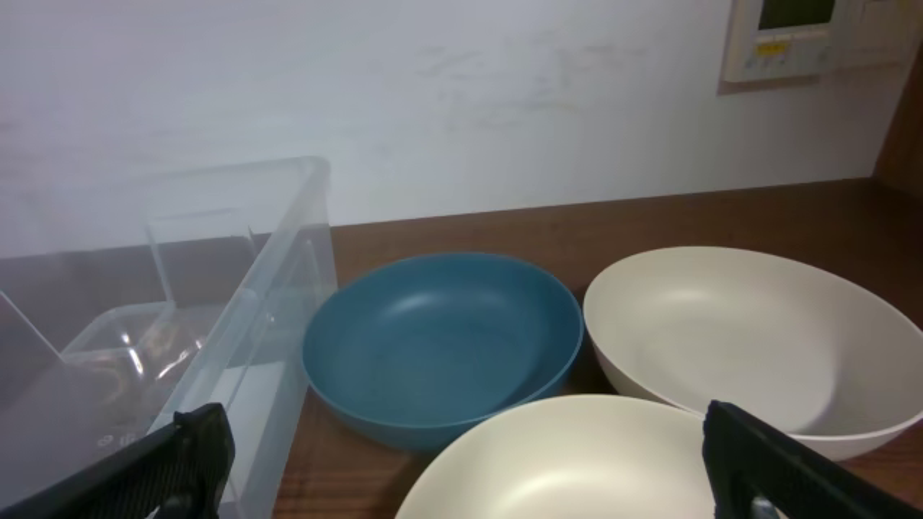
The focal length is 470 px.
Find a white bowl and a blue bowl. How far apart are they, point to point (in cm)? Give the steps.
White bowl: pixel (731, 325), depth ≈ 37.8 cm
Blue bowl: pixel (443, 339), depth ≈ 39.3 cm
Difference in the image plane ≈ 23.5 cm
Depth difference = 39.3 - 37.8 = 1.5 cm
Straight-line distance = √(difference in the image plane² + depth difference²) = √(23.5² + 1.5²) = 23.5 cm
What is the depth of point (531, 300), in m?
0.387
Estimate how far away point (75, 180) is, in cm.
59.0
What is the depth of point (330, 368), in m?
0.341
